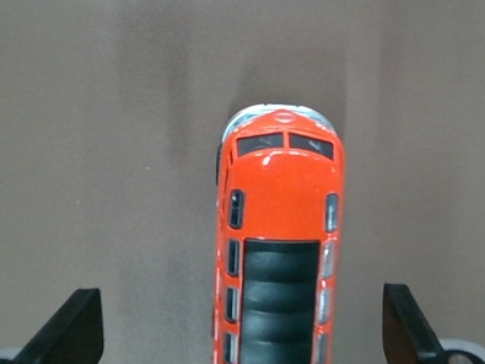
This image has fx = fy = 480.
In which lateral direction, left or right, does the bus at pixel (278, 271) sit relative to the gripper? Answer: right
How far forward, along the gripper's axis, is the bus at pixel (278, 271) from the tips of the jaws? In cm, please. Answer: about 0.6 cm
